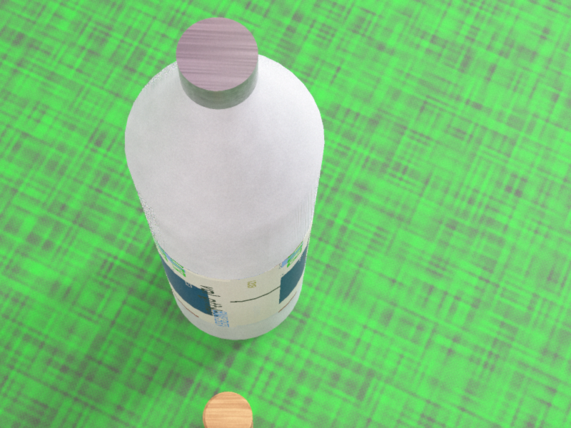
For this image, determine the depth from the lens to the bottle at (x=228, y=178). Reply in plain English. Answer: Looks like 39.4cm.
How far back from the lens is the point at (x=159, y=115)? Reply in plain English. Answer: I'd estimate 39.4cm.
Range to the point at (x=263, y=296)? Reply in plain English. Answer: Around 53.7cm.
